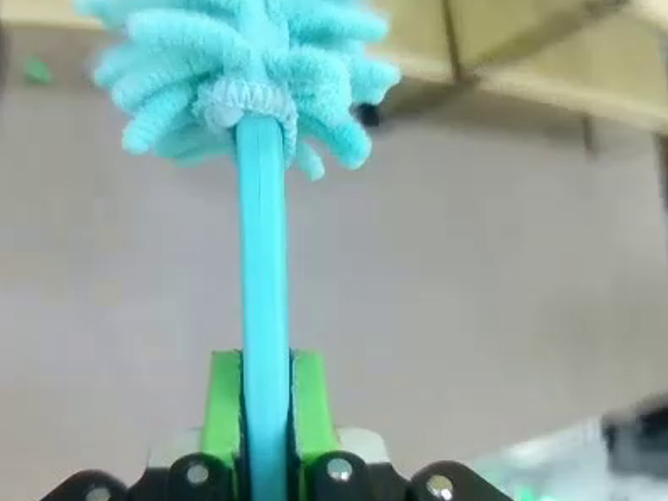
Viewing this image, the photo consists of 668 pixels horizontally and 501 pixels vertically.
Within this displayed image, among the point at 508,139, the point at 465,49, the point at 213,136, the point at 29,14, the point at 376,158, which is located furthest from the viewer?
the point at 508,139

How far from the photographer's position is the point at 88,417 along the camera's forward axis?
1.652 ft

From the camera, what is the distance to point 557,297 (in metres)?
0.81

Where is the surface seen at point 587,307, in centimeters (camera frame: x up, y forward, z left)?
(-8.1, 83.9, -37.1)

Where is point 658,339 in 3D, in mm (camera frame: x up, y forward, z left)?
(-147, 928, -550)

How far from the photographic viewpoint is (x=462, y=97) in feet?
2.54

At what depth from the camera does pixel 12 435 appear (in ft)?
1.53

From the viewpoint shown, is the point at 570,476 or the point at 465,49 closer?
the point at 465,49

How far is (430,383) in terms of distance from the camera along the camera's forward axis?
0.69 meters

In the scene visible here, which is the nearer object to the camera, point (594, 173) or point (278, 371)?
point (278, 371)

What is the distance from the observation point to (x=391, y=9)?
52.4cm

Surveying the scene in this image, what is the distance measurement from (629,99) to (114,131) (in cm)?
60.5

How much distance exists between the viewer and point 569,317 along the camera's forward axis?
32.12 inches

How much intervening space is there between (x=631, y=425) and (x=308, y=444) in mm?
2232

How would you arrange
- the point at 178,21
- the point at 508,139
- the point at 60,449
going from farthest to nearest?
the point at 508,139
the point at 60,449
the point at 178,21

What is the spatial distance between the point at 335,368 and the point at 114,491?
544 mm

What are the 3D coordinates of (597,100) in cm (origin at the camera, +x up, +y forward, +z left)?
(17.3, 65.8, -31.1)

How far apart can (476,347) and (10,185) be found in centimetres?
54.7

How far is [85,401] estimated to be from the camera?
504 millimetres

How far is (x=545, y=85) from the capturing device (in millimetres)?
606

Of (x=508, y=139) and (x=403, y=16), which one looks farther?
(x=508, y=139)

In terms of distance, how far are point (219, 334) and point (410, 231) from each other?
25.6cm

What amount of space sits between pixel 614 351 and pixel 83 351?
0.75 meters
